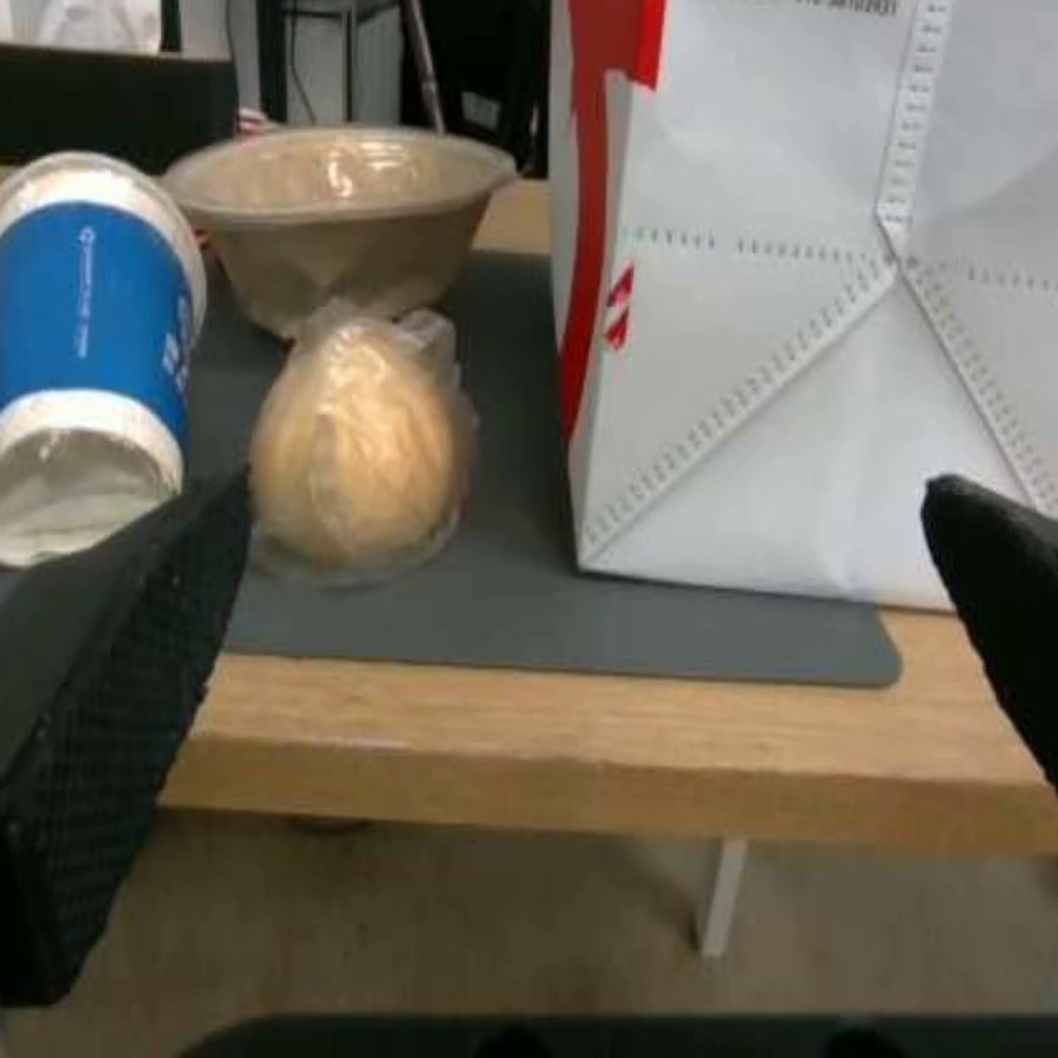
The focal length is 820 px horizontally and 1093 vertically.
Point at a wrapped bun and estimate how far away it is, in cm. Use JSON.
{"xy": [359, 450], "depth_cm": 28.3}
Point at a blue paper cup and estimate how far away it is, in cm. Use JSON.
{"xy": [77, 352], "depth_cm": 29.1}
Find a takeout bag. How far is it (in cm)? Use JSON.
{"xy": [916, 218], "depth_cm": 26.1}
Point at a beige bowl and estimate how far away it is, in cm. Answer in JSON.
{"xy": [337, 215], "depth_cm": 40.8}
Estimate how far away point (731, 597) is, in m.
0.30
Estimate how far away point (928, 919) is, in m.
1.14
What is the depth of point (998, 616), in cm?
10.5
